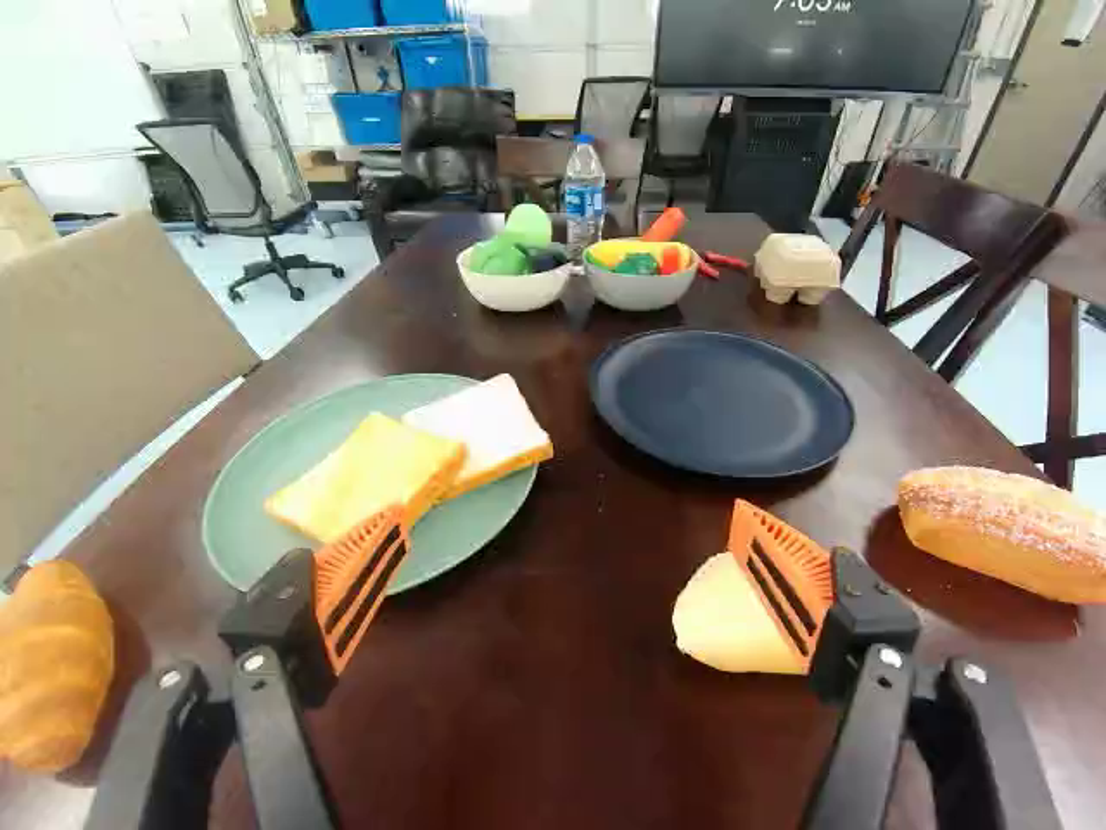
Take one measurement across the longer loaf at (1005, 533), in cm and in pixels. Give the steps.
Real span ≈ 7.0 cm
Endpoints: (989, 577), (1026, 478)
Span in the image = √((1026 - 989)² + (577 - 478)²) = 106 px
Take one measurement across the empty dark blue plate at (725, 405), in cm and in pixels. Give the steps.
Real span ≈ 25.0 cm
Endpoints: (592, 371), (849, 438)
Span in the image = √((849 - 592)² + (438 - 371)²) = 266 px
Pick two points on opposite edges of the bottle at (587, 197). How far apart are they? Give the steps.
Real span ≈ 6.8 cm
Endpoints: (560, 197), (603, 197)
Span in the image = 603 - 560 = 43 px
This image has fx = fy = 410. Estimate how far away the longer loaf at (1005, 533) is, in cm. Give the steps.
Distance = focal length · real span / span in the image = 410 · 7.0 / 106 = 27.1 cm
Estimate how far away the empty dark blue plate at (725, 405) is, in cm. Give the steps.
Distance = focal length · real span / span in the image = 410 · 25.0 / 266 = 38.5 cm
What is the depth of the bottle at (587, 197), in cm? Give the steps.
Distance = focal length · real span / span in the image = 410 · 6.8 / 43 = 64.8 cm
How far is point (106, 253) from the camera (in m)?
0.529
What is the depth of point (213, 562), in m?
0.270
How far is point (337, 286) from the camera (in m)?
2.669
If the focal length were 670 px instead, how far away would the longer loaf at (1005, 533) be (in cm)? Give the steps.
Distance = focal length · real span / span in the image = 670 · 7.0 / 106 = 44.2 cm
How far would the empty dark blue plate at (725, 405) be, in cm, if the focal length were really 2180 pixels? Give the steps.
Distance = focal length · real span / span in the image = 2180 · 25.0 / 266 = 204.9 cm
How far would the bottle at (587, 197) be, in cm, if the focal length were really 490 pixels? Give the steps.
Distance = focal length · real span / span in the image = 490 · 6.8 / 43 = 77.5 cm
